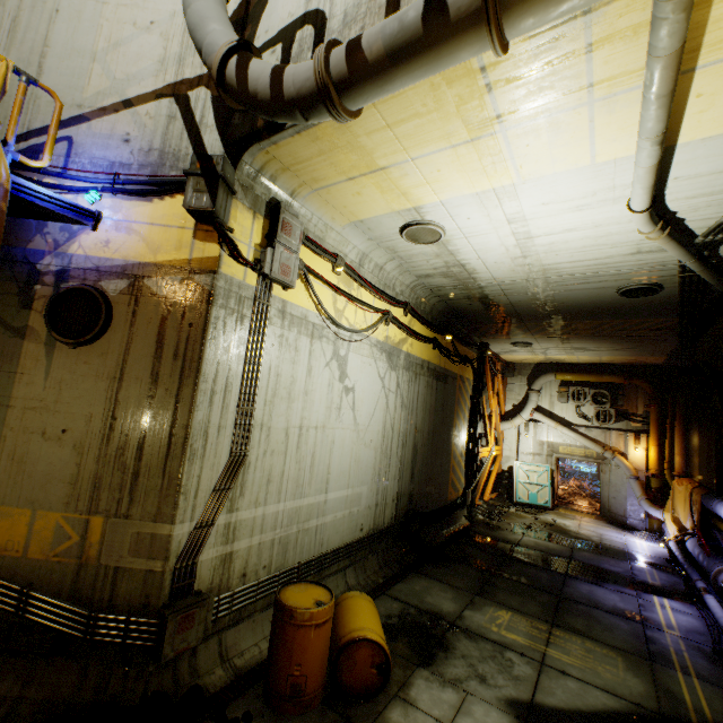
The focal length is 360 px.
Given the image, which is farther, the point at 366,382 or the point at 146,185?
the point at 366,382

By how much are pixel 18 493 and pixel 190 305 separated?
10.2 feet

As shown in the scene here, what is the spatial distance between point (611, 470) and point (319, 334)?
16.7 m

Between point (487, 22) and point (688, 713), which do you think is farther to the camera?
point (688, 713)

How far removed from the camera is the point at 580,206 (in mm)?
5512

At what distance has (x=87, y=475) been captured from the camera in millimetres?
4547

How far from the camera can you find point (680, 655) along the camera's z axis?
6.51m

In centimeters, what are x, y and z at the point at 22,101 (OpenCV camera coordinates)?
(-414, -317, 441)

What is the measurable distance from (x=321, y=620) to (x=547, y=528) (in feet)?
41.2

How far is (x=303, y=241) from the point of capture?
619 centimetres

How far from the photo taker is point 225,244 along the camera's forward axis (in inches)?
197

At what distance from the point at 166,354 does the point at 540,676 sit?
7300 mm

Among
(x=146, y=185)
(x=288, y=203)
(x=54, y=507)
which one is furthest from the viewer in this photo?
(x=288, y=203)

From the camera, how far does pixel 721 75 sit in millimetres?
3348

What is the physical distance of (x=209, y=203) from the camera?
4.65 metres

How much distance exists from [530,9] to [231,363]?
469 cm

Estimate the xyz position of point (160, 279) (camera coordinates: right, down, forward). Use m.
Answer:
(-2.71, -1.11, 4.89)

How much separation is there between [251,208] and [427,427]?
25.9ft

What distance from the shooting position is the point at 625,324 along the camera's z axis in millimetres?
11008

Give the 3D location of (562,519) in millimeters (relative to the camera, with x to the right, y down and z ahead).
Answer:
(8693, 6832, 15672)

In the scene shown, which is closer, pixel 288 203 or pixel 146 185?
pixel 146 185

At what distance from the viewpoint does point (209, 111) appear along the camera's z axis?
5.22 m

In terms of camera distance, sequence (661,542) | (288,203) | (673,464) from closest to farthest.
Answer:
1. (288,203)
2. (661,542)
3. (673,464)
